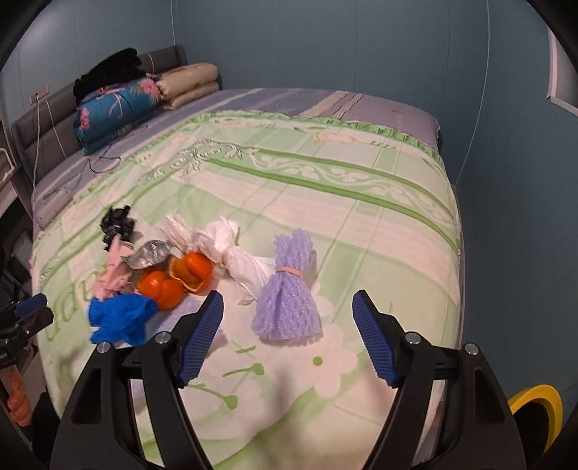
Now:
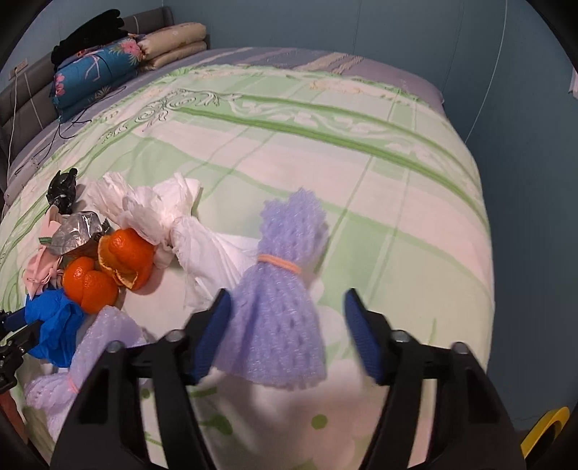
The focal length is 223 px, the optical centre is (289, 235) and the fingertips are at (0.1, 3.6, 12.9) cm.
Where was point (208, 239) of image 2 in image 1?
[249, 259]
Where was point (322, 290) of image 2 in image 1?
[319, 287]
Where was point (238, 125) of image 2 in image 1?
[260, 178]
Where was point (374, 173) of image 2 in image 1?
[357, 213]
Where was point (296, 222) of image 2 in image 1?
[299, 248]
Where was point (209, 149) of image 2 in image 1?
[241, 198]
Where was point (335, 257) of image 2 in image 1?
[327, 268]
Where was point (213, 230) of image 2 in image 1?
[251, 254]
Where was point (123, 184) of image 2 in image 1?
[185, 224]
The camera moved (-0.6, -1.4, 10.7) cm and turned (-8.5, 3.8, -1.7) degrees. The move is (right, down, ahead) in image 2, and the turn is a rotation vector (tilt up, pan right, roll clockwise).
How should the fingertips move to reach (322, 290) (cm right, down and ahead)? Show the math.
In image 1: (319, 287)
Lens distortion: small
Without the rotation = (319, 287) rotated by (8.5, -3.8, 1.7) degrees = (302, 253)
Parallax in y = 253 - 290 = -37 px
Pixels from centre = 253 - 235 = 18 px
Depth = (focal length · move down - pixels from centre · move ahead) / parallax = (223 · (-1.4) - 18 · 10.7) / (-37) = (-312.2 - 192.6) / (-37) = -504.8 / (-37) = 13.6 cm
Right of the camera ≈ 2.1 cm
Down from the camera ≈ 3.5 cm
Offset = (right, down, depth) - fingertips = (2.1, 3.5, 13.6) - (0.1, 3.6, 12.9) = (2.0, -0.1, 0.7) cm
Is that point where the fingertips would close? maybe
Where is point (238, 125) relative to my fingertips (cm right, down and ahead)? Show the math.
In image 1: (260, 178)
Lens distortion: too large to triangulate
Depth by eye ≈ 29.0 cm
Right of the camera ≈ -7.3 cm
Down from the camera ≈ -15.9 cm
Offset = (right, down, depth) - fingertips = (-7.3, -15.9, 29.0) - (0.1, 3.6, 12.9) = (-7.4, -19.5, 16.1) cm
Is that point where the fingertips would close? no
